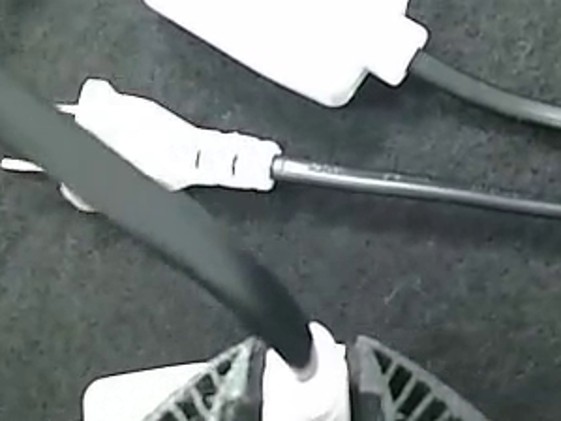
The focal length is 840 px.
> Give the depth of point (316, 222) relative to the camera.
15.9 cm.
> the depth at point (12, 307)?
16.7 cm.
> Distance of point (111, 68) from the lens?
17.5 cm.
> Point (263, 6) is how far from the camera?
15.5 cm.
